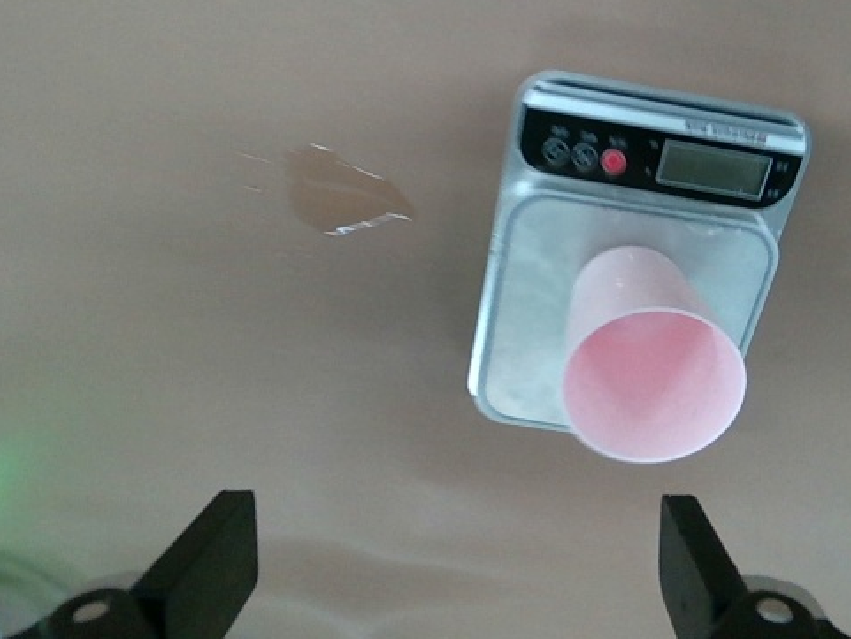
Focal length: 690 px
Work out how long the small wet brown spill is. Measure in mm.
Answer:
Approximately 61 millimeters
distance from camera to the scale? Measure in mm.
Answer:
Approximately 344 millimeters
